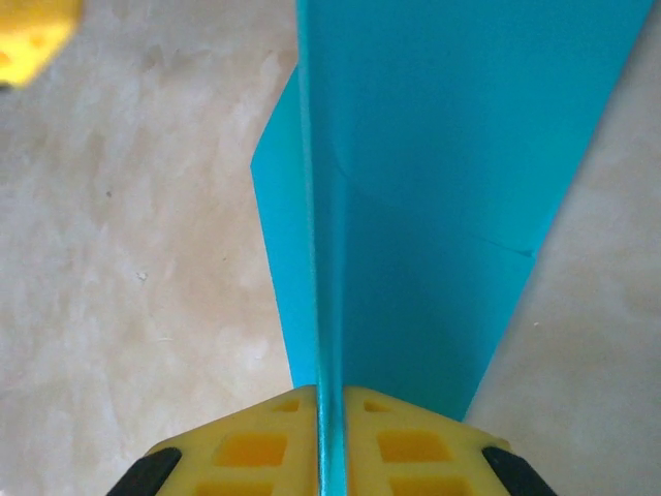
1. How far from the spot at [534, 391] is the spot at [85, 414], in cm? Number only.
17.5
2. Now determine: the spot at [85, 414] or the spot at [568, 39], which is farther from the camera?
spot at [85, 414]
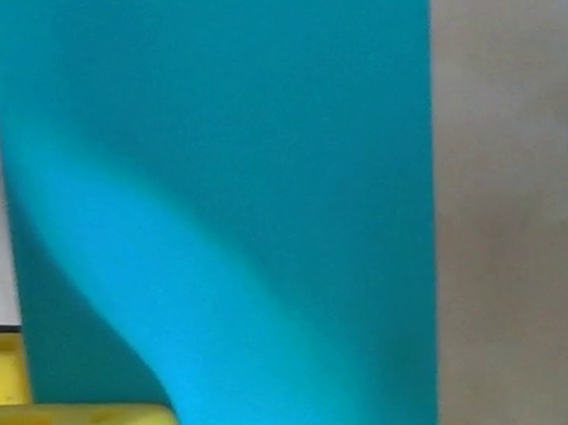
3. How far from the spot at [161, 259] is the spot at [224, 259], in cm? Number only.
1.4
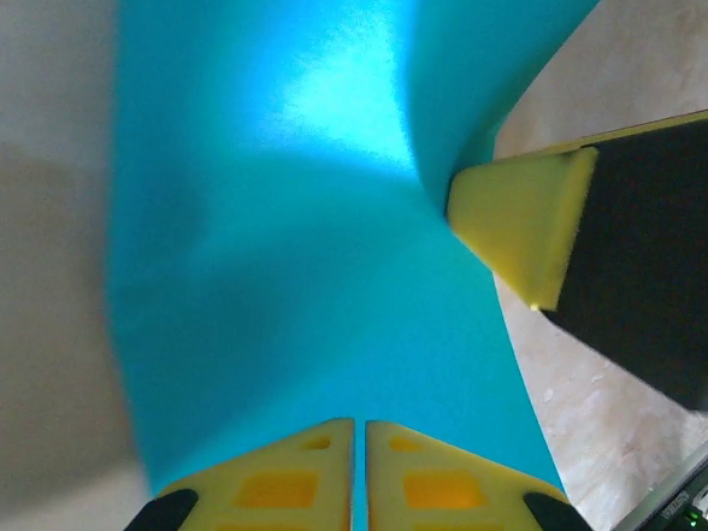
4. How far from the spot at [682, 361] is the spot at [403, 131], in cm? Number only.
7.2
